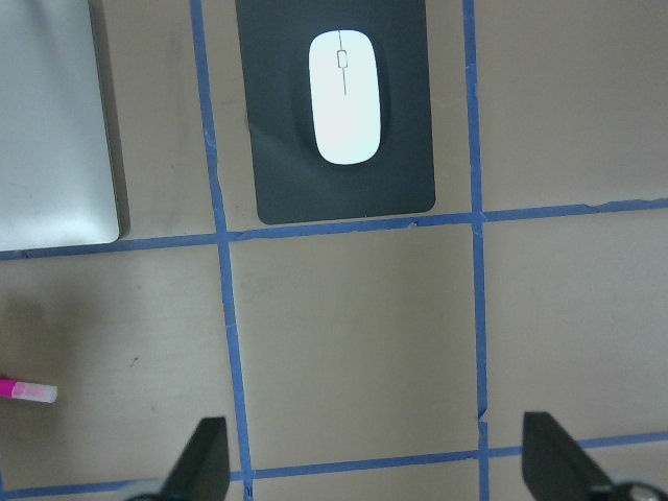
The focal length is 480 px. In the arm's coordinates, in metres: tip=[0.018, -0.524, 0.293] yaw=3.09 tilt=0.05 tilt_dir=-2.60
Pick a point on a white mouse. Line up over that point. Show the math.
White mouse: pixel (341, 57)
Spot straight below the gripper: (339, 289)
Error right in the image ≈ 0.005 m
Error up in the image ≈ 0.200 m
Image right, in the arm's axes = (cos(yaw), sin(yaw)) = (cos(3.09), sin(3.09)) = (-0.999, 0.052)
Image up, in the arm's axes = (-sin(yaw), cos(yaw)) = (-0.052, -0.999)
Move = error right * image right + error up * image up = 0.005 * (-0.999, 0.052) + 0.200 * (-0.052, -0.999) = (-0.015, -0.200) m
Goal = tip + move = (0.018, -0.524) + (-0.015, -0.200) = (0.003, -0.724) m
Distance to move = sqrt((-0.015)^2 + (-0.200)^2) = 0.201 m
Lined up to begin with (within 0.02 m)? 0.201 >= 0.02, so no
